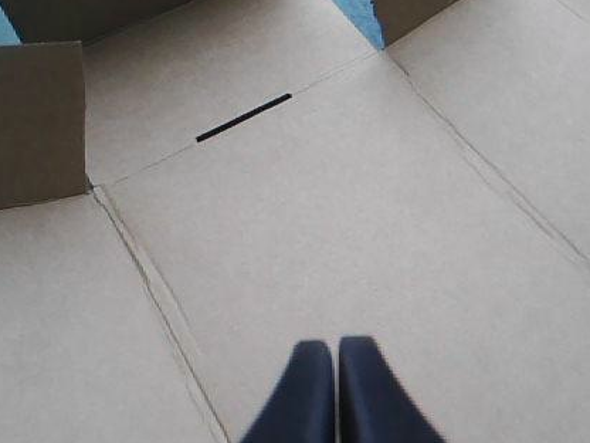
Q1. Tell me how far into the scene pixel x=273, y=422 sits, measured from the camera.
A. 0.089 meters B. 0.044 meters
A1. A. 0.089 meters

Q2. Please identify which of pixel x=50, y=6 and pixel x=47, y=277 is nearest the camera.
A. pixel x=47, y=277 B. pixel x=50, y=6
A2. A. pixel x=47, y=277

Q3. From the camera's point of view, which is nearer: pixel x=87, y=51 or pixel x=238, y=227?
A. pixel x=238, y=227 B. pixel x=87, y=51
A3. A. pixel x=238, y=227

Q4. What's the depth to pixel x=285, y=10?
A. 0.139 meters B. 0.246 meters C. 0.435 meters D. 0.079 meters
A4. C. 0.435 meters

